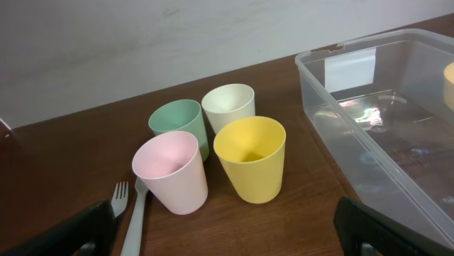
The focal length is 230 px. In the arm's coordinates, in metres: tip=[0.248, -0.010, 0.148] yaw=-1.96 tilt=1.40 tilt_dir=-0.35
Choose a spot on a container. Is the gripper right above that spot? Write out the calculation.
Container: at (376, 85)
Spot straight below the gripper: below the picture
Offset right in the picture ≈ 0.225 m
Offset up in the picture ≈ 0.299 m
Picture right, in the arm's axes = (cos(yaw), sin(yaw)) = (cos(-1.96), sin(-1.96)) = (-0.379, -0.925)
Picture up, in the arm's axes = (-sin(yaw), cos(yaw)) = (0.925, -0.379)
Move = offset right × picture right + offset up × picture up = 0.225 × (-0.379, -0.925) + 0.299 × (0.925, -0.379) = (0.191, -0.321) m
Goal = tip + move = (0.248, -0.010) + (0.191, -0.321) = (0.439, -0.331) m
Distance to move = √(0.191² + (-0.321)²) = 0.374 m
Lined up (within 0.02 m)? 0.374 ≥ 0.02, so no
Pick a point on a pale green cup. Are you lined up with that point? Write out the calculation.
Pale green cup: at (177, 116)
Spot straight below the gripper: below the picture
Offset right in the picture ≈ -0.104 m
Offset up in the picture ≈ 0.249 m
Picture right, in the arm's axes = (cos(yaw), sin(yaw)) = (cos(-1.96), sin(-1.96)) = (-0.379, -0.925)
Picture up, in the arm's axes = (-sin(yaw), cos(yaw)) = (0.925, -0.379)
Move = offset right × picture right + offset up × picture up = -0.104 × (-0.379, -0.925) + 0.249 × (0.925, -0.379) = (0.270, 0.002) m
Goal = tip + move = (0.248, -0.010) + (0.270, 0.002) = (0.518, -0.008) m
Distance to move = √(0.270² + 0.002²) = 0.270 m
Lined up (within 0.02 m)? 0.270 ≥ 0.02, so no
